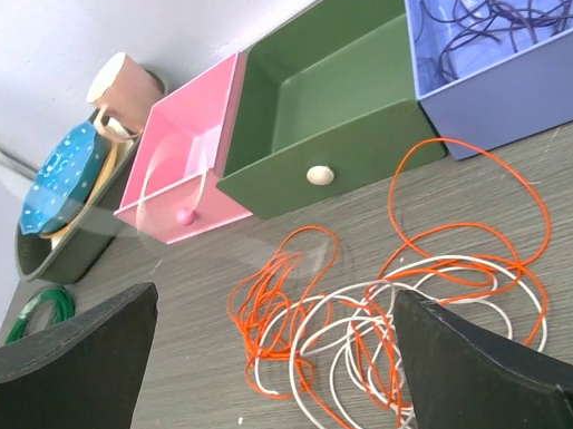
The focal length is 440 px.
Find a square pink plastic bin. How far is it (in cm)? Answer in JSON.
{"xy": [180, 165], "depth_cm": 55.7}
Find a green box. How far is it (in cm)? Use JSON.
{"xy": [328, 99], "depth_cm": 44.4}
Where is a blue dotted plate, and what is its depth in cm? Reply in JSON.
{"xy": [65, 179], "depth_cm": 64.8}
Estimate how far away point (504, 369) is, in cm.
8.0
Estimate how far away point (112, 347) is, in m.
0.113
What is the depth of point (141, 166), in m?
0.506
